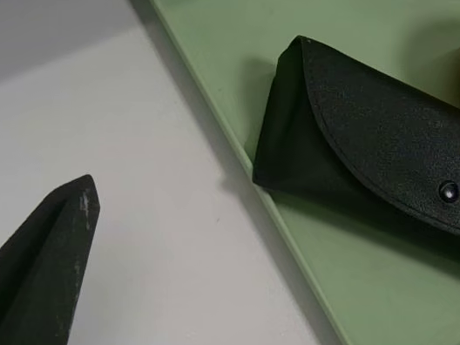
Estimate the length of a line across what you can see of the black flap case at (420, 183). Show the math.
Real size ≈ 6.4 cm
Endpoints: (397, 234), (455, 108)
Size in the image = √((455 − 397)² + (234 − 108)²) = 139 px
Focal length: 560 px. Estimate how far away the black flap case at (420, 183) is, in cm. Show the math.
Distance from the camera = focal length × real size / size in the image = 560 × 6.4 / 139 = 25.8 cm
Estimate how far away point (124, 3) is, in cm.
28.6
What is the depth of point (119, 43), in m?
0.280
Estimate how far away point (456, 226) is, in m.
0.248
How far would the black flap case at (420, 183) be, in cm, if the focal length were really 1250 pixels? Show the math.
Distance from the camera = focal length × real size / size in the image = 1250 × 6.4 / 139 = 57.6 cm
